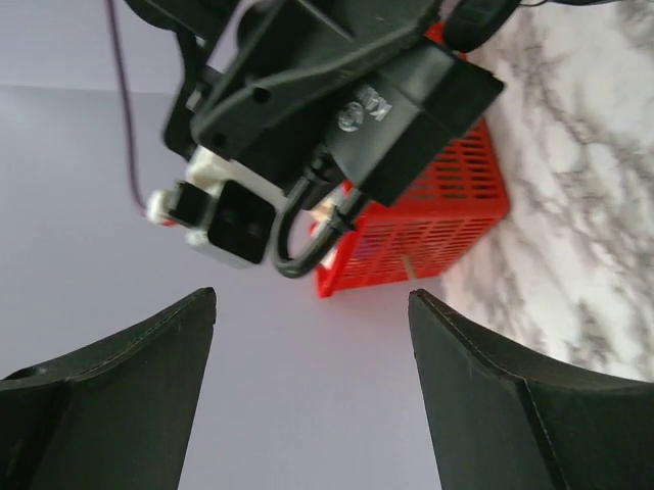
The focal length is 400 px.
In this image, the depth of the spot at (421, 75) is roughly 11.7 cm.
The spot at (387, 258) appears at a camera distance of 62.6 cm.
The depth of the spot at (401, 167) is 13.0 cm.
